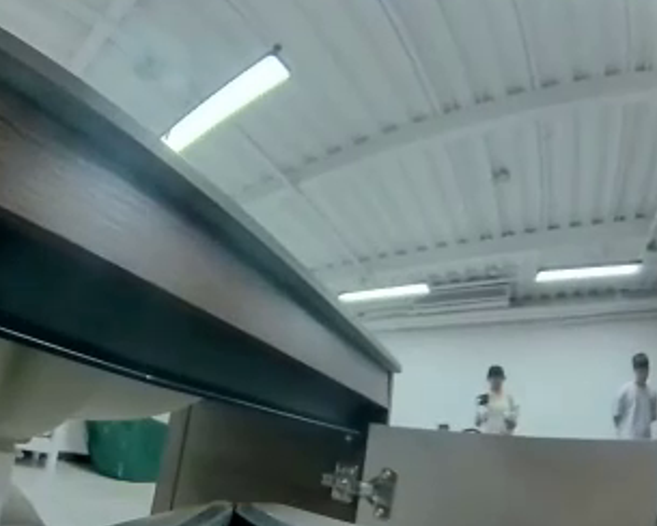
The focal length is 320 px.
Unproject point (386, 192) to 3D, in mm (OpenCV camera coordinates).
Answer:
(546, -653, 3222)

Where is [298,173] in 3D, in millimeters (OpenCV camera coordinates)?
(-244, -793, 2957)

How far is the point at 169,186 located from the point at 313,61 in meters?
2.37

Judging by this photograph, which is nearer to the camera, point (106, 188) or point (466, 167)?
point (106, 188)

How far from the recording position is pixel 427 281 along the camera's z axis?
4.44 metres

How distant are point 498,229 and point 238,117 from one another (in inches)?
106.05

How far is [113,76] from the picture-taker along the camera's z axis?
203.4 centimetres

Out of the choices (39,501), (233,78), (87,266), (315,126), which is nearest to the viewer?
(87,266)

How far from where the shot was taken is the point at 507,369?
13.453ft

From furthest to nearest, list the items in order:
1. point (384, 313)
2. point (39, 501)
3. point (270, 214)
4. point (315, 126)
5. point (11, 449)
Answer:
point (384, 313) > point (270, 214) > point (315, 126) > point (39, 501) > point (11, 449)

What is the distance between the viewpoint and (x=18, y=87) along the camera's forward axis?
8.8 cm

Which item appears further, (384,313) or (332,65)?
(384,313)

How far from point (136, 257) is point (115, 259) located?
0.037 feet

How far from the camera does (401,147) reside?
249.6cm

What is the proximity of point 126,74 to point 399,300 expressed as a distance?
4150 millimetres

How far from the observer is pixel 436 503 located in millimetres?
314

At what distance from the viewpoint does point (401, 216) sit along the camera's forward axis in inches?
137.22

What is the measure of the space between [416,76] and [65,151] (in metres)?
2.52

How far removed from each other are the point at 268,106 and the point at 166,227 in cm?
259.4

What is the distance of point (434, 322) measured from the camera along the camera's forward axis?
459.3 cm

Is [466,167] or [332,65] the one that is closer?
[332,65]

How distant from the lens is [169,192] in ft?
0.49

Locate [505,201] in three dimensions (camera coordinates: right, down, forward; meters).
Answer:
(1.640, -0.603, 3.120)
